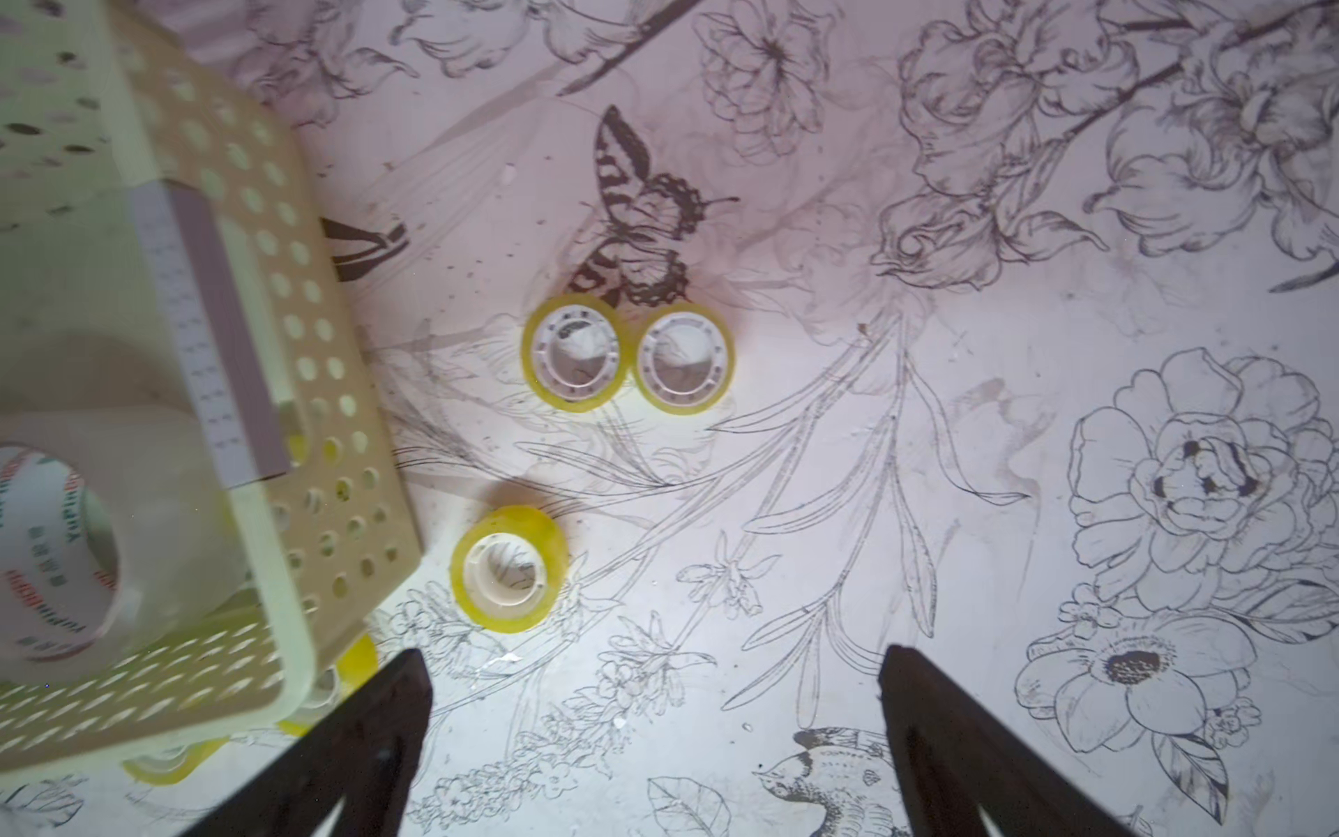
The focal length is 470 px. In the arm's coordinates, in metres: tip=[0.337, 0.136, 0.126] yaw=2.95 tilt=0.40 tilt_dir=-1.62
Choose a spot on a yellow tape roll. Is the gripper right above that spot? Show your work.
Yellow tape roll: at (504, 594)
Going straight down, the gripper lands at: (675, 512)
Error right in the image ≈ -0.077 m
Error up in the image ≈ -0.034 m
Image right, in the arm's axes = (cos(yaw), sin(yaw)) = (cos(2.95), sin(2.95)) = (-0.982, 0.190)
Image up, in the arm's axes = (-sin(yaw), cos(yaw)) = (-0.190, -0.982)
Move = error right · image right + error up · image up = -0.077 · (-0.982, 0.190) + (-0.034) · (-0.190, -0.982) = (0.082, 0.019) m
Target = tip + move = (0.337, 0.136) + (0.082, 0.019) = (0.419, 0.155) m
Distance to move = √(0.082² + 0.019²) = 0.084 m
Lined up (within 0.02 m)? 0.084 ≥ 0.02, so no
